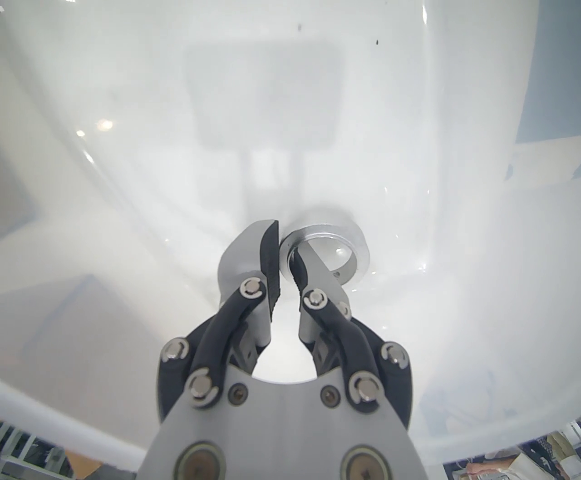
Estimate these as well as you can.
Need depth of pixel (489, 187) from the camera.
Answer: 118 millimetres
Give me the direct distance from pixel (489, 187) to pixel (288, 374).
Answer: 245 millimetres
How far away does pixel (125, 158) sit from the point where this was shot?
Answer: 112 millimetres
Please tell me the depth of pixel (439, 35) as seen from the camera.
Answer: 82 millimetres
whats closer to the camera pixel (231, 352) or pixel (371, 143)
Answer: Pixel (231, 352)
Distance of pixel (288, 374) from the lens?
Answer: 240 millimetres
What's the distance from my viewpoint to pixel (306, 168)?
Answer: 115 millimetres
